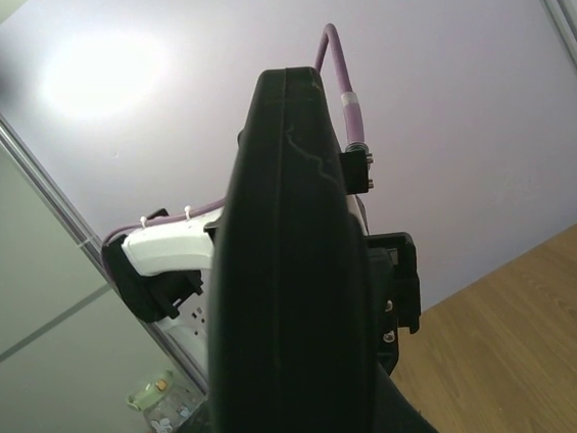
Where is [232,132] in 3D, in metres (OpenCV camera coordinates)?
(-0.112, -0.169, 0.801)

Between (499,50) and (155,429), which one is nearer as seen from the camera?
(499,50)

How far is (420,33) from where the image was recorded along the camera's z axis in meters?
0.739

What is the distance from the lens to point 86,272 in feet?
3.016

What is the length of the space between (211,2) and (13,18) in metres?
0.386

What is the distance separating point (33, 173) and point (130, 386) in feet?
1.782

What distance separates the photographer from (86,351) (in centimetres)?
96.7

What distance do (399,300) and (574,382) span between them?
416 mm

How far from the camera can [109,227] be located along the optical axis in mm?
864

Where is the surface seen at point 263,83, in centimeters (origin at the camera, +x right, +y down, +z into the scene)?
(-0.5, -2.8, 8.3)

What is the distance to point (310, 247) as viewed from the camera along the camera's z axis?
52 mm

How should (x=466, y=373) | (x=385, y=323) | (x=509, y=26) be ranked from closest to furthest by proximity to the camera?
1. (x=385, y=323)
2. (x=466, y=373)
3. (x=509, y=26)

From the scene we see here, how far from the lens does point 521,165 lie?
2.580ft

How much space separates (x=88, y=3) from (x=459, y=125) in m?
0.753

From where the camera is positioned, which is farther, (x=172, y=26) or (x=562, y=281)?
(x=172, y=26)

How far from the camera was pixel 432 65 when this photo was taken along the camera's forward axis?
0.752m

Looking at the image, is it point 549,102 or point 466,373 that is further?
point 549,102

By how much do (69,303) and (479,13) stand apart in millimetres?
1064

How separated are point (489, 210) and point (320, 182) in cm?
85.7

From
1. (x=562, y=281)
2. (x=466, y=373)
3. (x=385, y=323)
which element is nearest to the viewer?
(x=385, y=323)

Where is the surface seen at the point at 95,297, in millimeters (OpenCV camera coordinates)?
(-444, 187, 932)

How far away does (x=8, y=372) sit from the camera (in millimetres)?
986

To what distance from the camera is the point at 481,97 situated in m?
0.761
